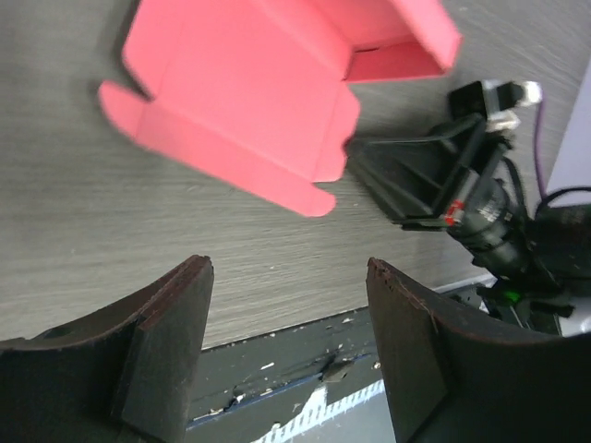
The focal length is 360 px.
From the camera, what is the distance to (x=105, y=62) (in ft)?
0.564

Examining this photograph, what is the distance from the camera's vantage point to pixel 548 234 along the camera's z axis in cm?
27.4

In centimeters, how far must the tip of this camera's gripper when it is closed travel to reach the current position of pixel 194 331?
4.4

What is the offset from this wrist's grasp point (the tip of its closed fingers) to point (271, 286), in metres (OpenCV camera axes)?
(-0.016, 0.031, 0.132)

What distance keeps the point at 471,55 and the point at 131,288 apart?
366 mm

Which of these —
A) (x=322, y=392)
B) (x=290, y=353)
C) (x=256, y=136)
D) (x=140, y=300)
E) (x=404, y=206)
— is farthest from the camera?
(x=322, y=392)

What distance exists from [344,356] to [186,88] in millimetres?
297

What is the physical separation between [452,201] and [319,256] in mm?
112

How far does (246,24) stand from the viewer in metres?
0.205

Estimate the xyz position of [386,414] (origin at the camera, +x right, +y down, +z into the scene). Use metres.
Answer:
(0.119, 0.253, 0.476)

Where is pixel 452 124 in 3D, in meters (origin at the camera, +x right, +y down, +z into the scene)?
(0.130, -0.082, 0.299)

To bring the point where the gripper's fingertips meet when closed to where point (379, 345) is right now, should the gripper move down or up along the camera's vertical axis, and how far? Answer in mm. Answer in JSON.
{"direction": "down", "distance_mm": 26}

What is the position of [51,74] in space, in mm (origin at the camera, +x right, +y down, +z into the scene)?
(-110, -67, 161)

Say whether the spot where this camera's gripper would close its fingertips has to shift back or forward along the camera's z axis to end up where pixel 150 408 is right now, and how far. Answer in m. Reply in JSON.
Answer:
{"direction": "back", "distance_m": 0.062}

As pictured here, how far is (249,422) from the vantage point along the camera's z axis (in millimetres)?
310

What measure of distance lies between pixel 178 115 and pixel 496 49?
352mm

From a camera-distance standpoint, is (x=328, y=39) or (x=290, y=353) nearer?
(x=328, y=39)

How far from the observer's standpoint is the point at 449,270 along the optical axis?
0.462 metres

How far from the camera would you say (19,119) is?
0.159 meters

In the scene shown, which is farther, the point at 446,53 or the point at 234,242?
the point at 234,242

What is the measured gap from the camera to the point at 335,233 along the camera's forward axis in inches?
12.13

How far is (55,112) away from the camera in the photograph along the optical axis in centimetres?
16.6

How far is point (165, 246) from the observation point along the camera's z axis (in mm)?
218

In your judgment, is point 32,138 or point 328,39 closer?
point 32,138

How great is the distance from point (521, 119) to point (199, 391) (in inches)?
19.00

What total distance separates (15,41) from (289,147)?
0.150 meters

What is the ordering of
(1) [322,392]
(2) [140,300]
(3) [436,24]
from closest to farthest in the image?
(2) [140,300] → (3) [436,24] → (1) [322,392]
